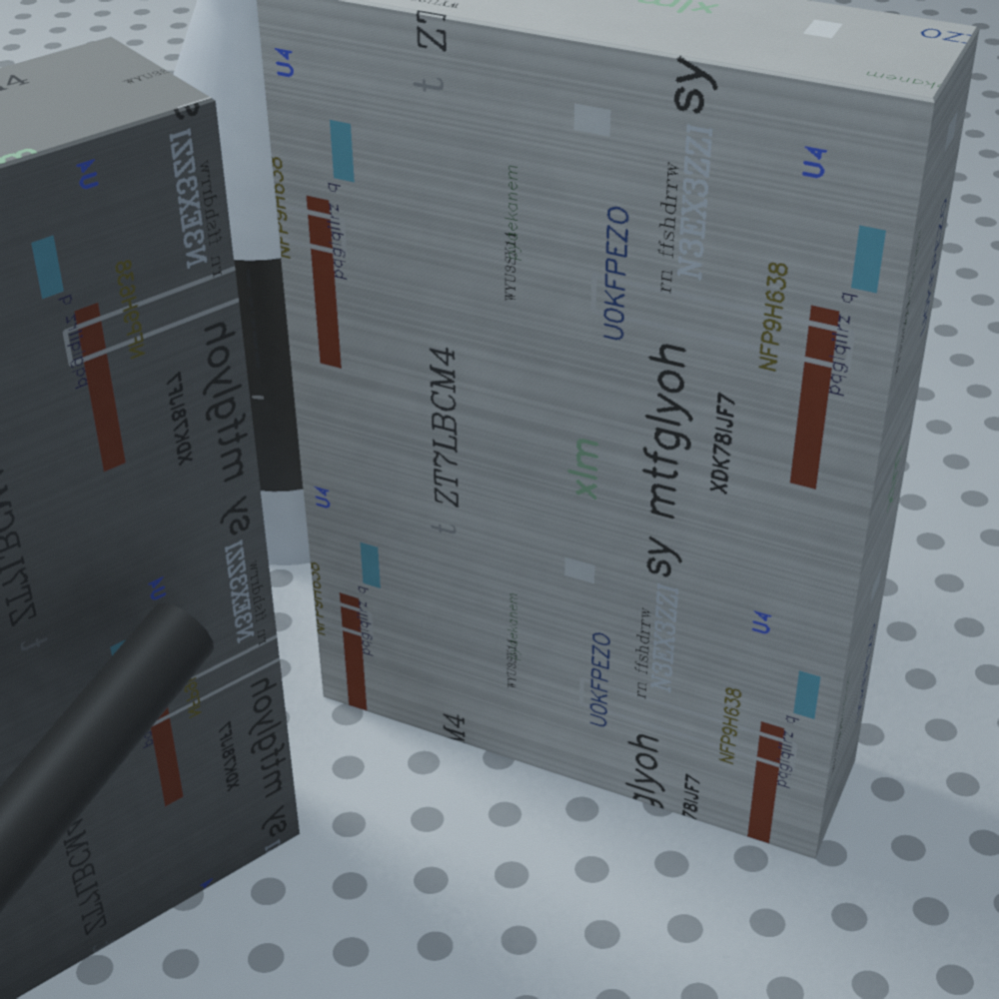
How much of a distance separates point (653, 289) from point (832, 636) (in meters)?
0.130

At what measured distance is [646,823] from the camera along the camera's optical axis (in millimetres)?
620

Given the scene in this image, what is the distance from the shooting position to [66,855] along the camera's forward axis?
54.3 centimetres

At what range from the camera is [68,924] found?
559mm

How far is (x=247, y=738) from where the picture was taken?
572mm

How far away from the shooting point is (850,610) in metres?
0.535

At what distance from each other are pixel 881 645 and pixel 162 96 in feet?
1.265

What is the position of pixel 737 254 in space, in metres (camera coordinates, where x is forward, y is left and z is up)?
(0.480, -0.067, 0.069)

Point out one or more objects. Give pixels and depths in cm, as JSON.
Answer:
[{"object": "box", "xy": [612, 372], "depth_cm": 52.2}]

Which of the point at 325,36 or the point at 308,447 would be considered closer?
the point at 325,36

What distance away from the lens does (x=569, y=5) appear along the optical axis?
1.583 ft

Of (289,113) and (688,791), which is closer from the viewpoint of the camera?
(289,113)

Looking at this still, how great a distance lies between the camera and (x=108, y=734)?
1.543 feet

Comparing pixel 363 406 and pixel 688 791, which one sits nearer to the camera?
pixel 363 406

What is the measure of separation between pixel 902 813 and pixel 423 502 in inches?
8.27

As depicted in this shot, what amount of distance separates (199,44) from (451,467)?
18.6 centimetres

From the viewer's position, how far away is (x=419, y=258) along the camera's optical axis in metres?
0.529

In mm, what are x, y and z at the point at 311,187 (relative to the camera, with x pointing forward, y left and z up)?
(532, 59, 97)
